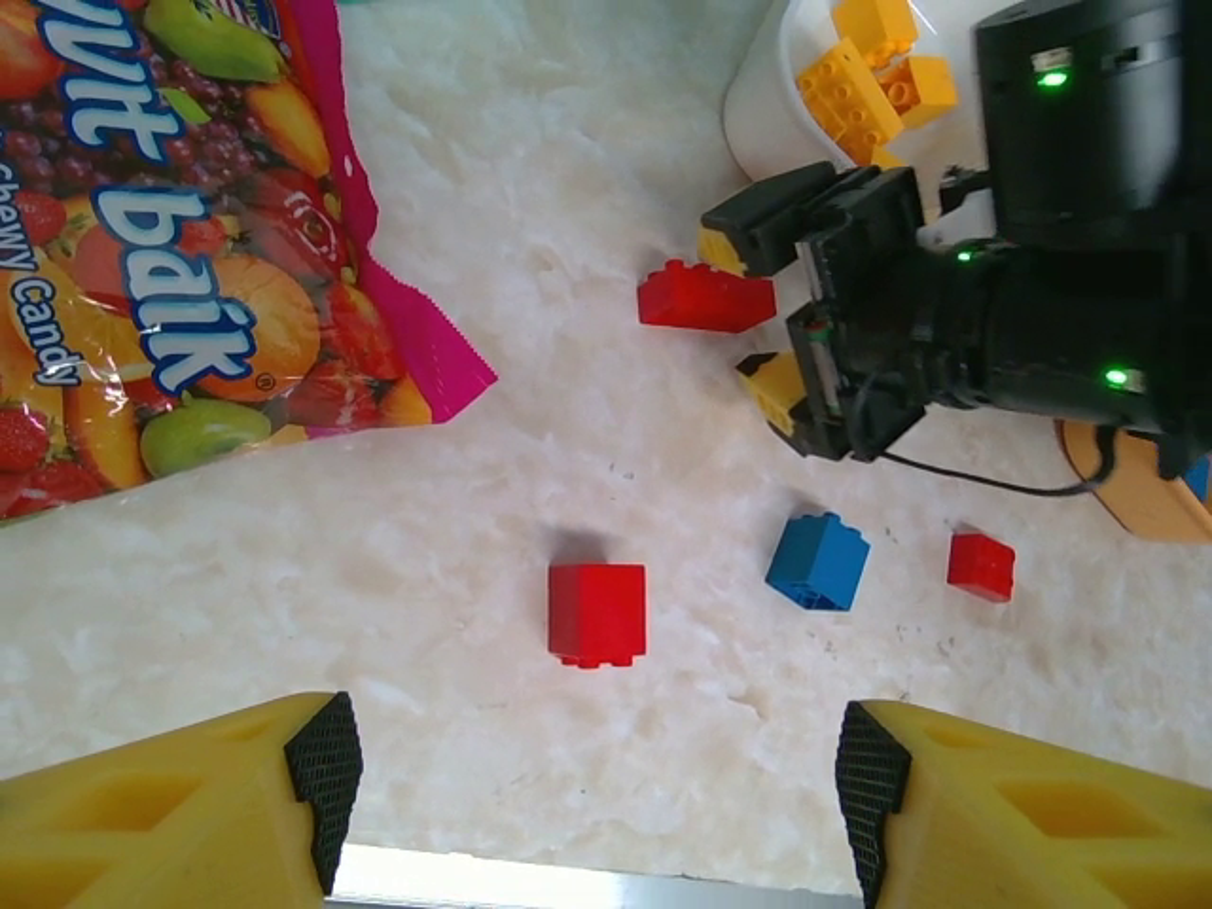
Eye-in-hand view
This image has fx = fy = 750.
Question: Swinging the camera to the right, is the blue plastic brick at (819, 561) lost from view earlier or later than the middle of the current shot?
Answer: later

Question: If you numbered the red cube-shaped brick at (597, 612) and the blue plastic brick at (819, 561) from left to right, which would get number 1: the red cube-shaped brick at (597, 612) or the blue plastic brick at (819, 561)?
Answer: the red cube-shaped brick

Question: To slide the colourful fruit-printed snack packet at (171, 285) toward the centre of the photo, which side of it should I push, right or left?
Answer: left

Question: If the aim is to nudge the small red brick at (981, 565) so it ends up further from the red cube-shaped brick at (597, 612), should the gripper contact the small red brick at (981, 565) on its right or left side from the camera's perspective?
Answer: left

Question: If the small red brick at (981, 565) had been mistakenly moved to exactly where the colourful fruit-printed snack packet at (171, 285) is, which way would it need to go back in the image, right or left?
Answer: right

